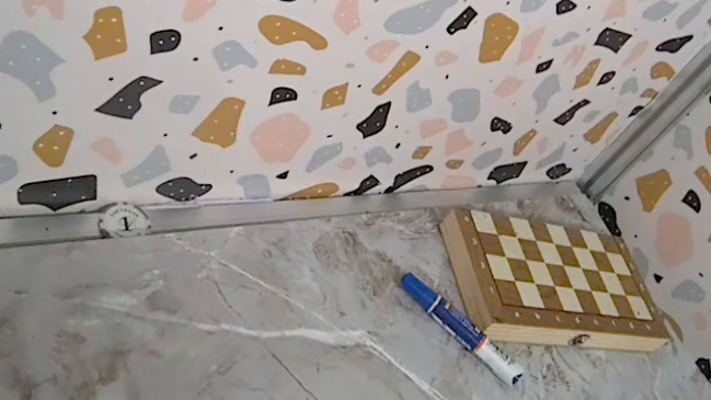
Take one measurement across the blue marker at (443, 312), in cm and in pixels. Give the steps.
Physical size ~ 13.1 cm
Edge pixels: (402, 275), (518, 381)
Size in pixels = sqrt((518 - 402)**2 + (381 - 275)**2) = 157 px
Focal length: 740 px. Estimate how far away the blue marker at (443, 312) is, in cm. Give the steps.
Distance = focal length * physical size / size in pixels = 740 * 13.1 / 157 = 61.7 cm
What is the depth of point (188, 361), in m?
0.52
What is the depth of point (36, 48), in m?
0.44
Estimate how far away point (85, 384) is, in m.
0.47
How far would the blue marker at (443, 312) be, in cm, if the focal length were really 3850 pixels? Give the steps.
Distance = focal length * physical size / size in pixels = 3850 * 13.1 / 157 = 321.2 cm
